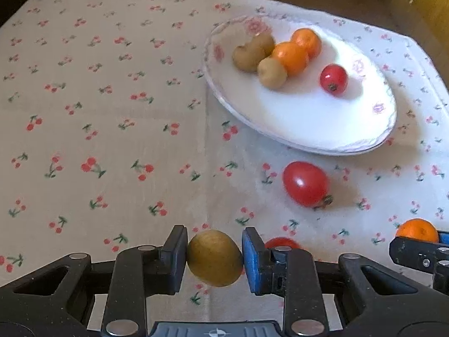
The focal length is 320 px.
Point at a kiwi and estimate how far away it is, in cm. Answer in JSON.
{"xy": [215, 258], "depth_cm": 13.9}
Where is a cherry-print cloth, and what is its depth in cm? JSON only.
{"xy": [71, 139], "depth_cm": 22.4}
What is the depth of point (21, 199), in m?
0.191
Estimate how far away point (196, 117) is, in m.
0.257
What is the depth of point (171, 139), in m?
0.242
